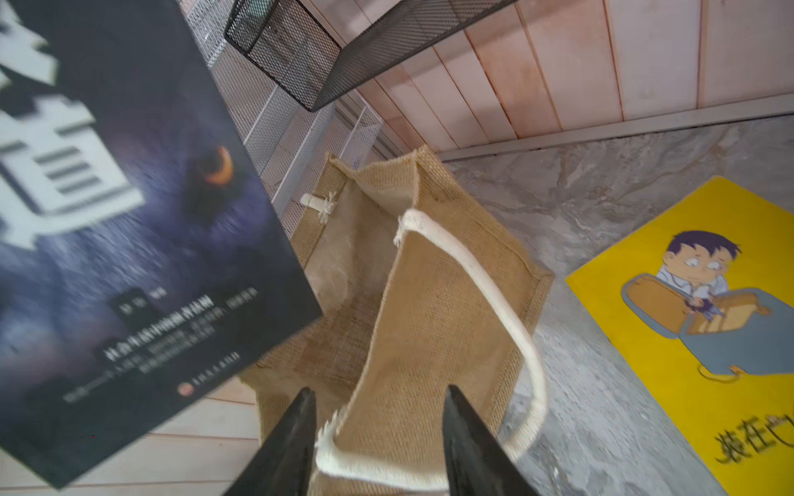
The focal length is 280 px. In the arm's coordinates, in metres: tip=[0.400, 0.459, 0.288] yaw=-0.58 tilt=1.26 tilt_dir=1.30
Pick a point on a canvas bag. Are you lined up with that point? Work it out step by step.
Canvas bag: pixel (429, 321)
Going straight down, the gripper lands at: (592, 451)
Offset right in the picture ≈ -0.046 m
Offset up in the picture ≈ 0.074 m
Picture right, in the arm's axes = (cos(yaw), sin(yaw)) = (cos(-0.58), sin(-0.58)) = (0.836, -0.548)
Picture up, in the arm's axes = (-sin(yaw), cos(yaw)) = (0.548, 0.836)
Move = offset right * picture right + offset up * picture up = -0.046 * (0.836, -0.548) + 0.074 * (0.548, 0.836) = (0.002, 0.087) m
Goal = tip + move = (0.400, 0.459) + (0.002, 0.087) = (0.402, 0.546) m
Length of the move = sqrt(0.002^2 + 0.087^2) = 0.087 m
Lined up (within 0.02 m)? 0.087 >= 0.02, so no
